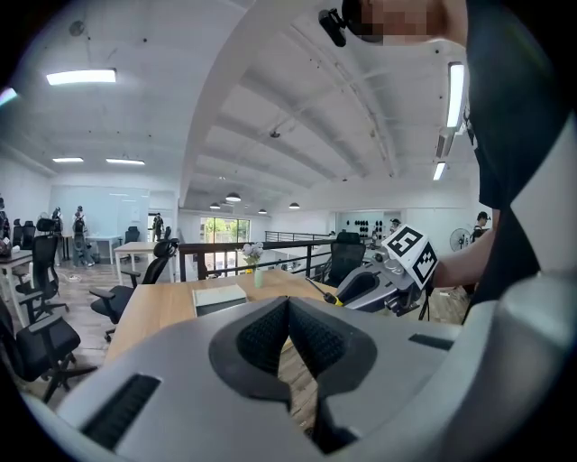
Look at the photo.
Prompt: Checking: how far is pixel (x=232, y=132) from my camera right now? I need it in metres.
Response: 3.105 metres.

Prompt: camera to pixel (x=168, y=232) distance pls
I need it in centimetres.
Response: 439.4 centimetres.

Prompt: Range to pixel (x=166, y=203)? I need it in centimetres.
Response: 419.7 centimetres.

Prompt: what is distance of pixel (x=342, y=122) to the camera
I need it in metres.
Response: 2.601 metres.

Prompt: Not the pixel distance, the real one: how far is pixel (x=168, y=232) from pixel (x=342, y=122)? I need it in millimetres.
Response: 6864 millimetres.

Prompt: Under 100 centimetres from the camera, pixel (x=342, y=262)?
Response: No.

